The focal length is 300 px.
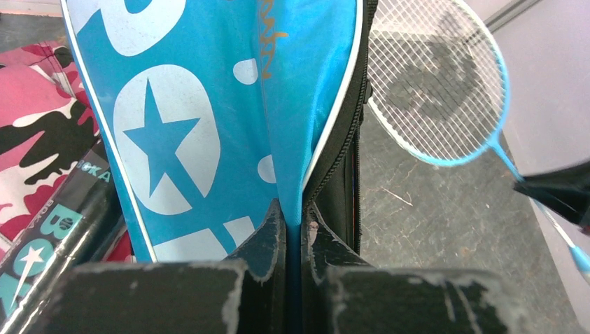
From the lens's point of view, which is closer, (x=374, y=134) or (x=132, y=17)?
(x=132, y=17)

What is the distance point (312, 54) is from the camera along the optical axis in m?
0.130

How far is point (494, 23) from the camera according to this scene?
0.693 metres

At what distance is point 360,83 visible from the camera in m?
0.130

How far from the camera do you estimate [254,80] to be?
169 mm

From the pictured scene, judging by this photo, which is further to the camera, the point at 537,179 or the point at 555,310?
the point at 555,310

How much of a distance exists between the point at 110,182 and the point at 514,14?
83.6 cm

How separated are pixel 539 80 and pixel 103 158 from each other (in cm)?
81.2

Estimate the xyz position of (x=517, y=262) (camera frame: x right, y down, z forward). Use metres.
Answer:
(0.441, 0.190, 0.586)

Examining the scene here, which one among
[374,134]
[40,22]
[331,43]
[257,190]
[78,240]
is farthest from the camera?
[374,134]

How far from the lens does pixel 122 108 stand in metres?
0.190

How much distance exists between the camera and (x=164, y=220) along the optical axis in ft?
0.610

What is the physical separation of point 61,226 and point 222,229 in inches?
6.11

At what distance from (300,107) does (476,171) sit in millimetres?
611

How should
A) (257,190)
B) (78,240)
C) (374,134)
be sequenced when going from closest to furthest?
(257,190)
(78,240)
(374,134)

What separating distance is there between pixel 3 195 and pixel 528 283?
2.661 feet

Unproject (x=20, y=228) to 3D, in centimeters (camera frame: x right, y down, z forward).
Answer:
(-24.9, 5.6, 27.6)

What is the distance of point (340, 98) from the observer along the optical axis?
0.128 metres

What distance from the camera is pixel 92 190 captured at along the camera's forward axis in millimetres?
254

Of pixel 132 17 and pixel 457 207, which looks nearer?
pixel 132 17

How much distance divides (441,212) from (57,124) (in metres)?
0.569

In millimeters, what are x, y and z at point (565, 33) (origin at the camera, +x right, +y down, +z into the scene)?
(542, -266, 594)

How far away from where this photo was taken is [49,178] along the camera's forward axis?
29.5 centimetres
